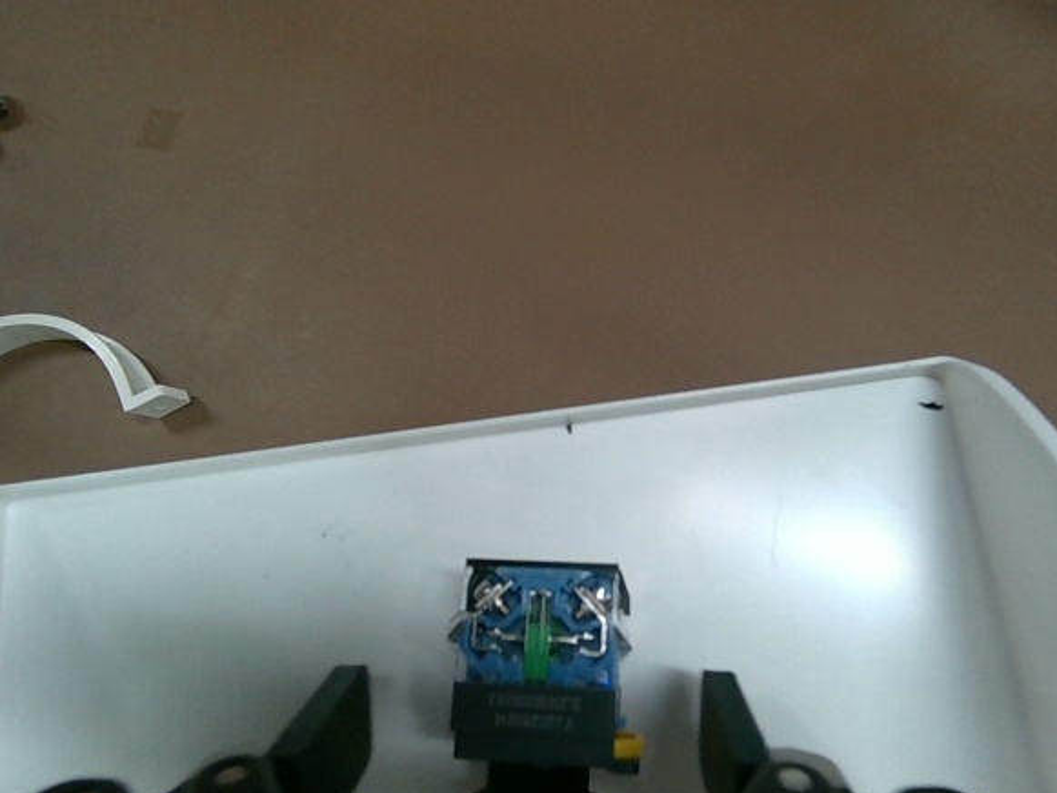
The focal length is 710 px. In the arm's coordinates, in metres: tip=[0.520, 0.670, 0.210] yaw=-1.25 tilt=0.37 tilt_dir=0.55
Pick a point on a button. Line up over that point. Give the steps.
Button: pixel (541, 681)
Where the gripper would land: (540, 695)
Gap right in the picture ≈ 0.002 m
Gap up in the picture ≈ 0.005 m
Picture right, in the arm's axes = (cos(yaw), sin(yaw)) = (cos(-1.25), sin(-1.25)) = (0.315, -0.949)
Picture up, in the arm's axes = (-sin(yaw), cos(yaw)) = (0.949, 0.315)
Move = gap right · picture right + gap up · picture up = 0.002 · (0.315, -0.949) + 0.005 · (0.949, 0.315) = (0.005, 0.000) m
Target = tip + move = (0.520, 0.670) + (0.005, 0.000) = (0.525, 0.670) m
Length of the move = √(0.005² + 0.000²) = 0.005 m
Already lined up (within 0.02 m)? 0.005 < 0.02, so yes
